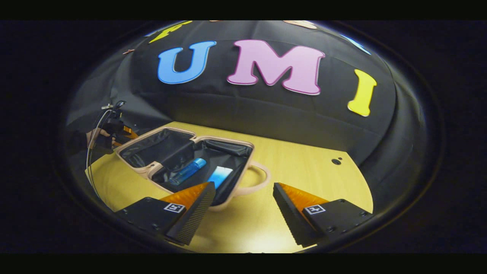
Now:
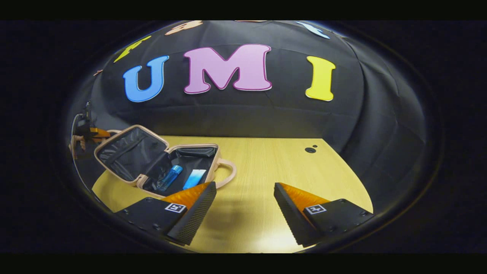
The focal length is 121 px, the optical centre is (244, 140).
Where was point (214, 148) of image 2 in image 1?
[248, 147]
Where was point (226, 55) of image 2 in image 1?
[280, 52]
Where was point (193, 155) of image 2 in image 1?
[221, 150]
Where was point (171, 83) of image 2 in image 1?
[213, 70]
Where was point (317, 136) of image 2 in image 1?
[343, 149]
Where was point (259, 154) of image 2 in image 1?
[292, 160]
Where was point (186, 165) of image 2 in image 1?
[210, 159]
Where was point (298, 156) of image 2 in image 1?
[324, 167]
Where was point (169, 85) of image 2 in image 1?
[210, 72]
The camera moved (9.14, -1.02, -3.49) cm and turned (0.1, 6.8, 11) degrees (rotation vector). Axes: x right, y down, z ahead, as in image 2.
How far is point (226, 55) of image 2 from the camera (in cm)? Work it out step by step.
Same point in image 1: (280, 52)
Lens distortion: too large to triangulate
Estimated depth ~ 36.7 cm
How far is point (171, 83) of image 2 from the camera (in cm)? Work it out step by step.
Same point in image 1: (213, 70)
Lens distortion: too large to triangulate
Estimated depth ~ 42.3 cm
